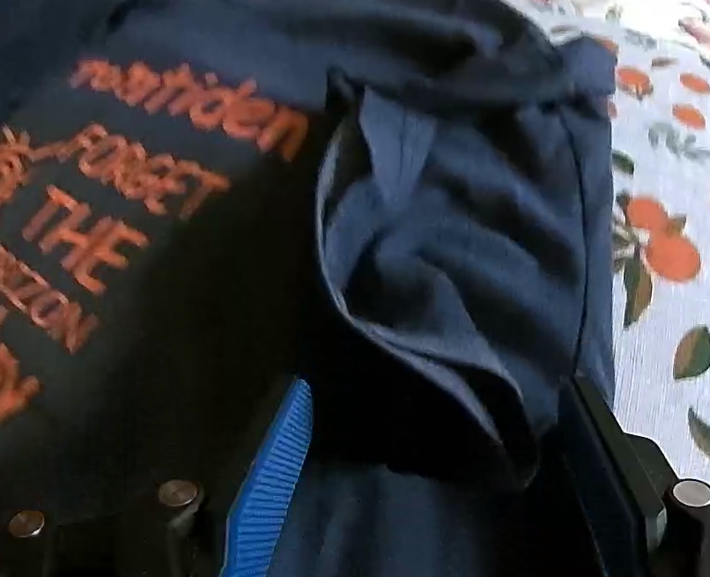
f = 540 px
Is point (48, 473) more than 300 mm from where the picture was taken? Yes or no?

No

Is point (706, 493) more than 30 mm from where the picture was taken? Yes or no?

Yes

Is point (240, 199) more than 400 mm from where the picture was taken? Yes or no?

No

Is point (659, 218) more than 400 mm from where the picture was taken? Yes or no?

No

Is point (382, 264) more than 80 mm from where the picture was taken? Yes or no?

Yes

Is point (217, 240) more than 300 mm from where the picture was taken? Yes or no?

No

